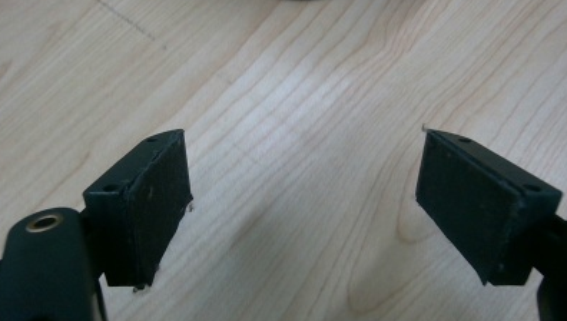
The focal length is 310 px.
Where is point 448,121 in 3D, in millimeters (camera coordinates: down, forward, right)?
(-16, 126, 67)

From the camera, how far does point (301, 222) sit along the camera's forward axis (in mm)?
119

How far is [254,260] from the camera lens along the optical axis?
0.116 meters

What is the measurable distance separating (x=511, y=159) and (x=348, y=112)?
0.210 feet

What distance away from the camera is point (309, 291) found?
0.109m

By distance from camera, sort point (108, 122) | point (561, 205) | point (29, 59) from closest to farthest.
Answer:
point (561, 205)
point (108, 122)
point (29, 59)

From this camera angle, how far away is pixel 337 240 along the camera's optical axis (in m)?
0.115

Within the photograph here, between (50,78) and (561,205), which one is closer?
(561,205)

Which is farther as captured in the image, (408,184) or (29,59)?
(29,59)

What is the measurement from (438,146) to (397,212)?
0.113 feet

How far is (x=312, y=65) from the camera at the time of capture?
0.478ft

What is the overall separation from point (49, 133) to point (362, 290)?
0.533 feet

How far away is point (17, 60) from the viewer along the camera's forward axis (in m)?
0.178

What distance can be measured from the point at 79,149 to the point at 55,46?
0.077m

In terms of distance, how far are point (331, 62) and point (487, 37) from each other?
0.070 metres

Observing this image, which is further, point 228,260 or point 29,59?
point 29,59

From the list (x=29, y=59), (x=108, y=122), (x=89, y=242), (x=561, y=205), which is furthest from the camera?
(x=29, y=59)

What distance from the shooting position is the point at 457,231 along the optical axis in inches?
3.32

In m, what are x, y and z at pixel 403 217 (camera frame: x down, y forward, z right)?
(0.021, 0.114, 0.044)

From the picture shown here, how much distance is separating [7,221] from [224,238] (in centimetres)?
10.2

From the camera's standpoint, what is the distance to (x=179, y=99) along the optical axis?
15.0 centimetres

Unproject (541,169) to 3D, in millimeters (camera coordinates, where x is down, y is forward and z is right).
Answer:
(3, 114, 95)

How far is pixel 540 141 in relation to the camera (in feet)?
0.386
